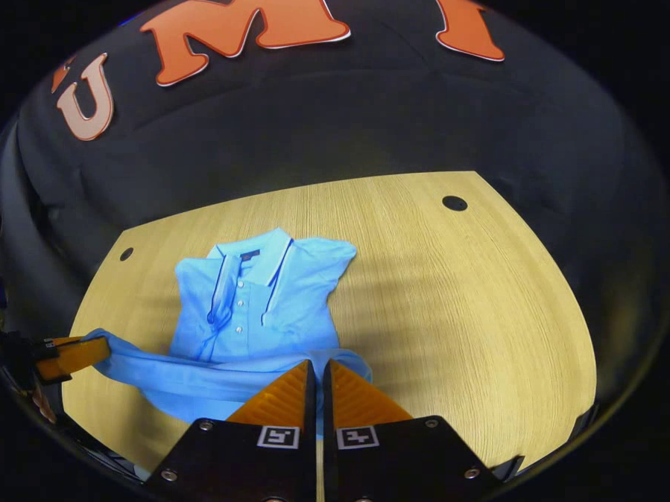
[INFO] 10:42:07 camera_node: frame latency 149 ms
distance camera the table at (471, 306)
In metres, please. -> 0.273 m
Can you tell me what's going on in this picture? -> A light blue collared shirt lies partly folded on a wooden table, with grippers holding its lower edge and a black backdrop with orange letters behind it.
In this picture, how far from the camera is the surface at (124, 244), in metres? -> 0.510 m
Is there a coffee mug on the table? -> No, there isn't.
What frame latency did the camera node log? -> The logged frame latency was 149 ms.
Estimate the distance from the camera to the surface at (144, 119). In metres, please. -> 0.304 m
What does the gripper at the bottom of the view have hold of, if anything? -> It is gripping the light blue fabric of a shirt.
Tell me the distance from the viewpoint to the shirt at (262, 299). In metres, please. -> 0.322 m
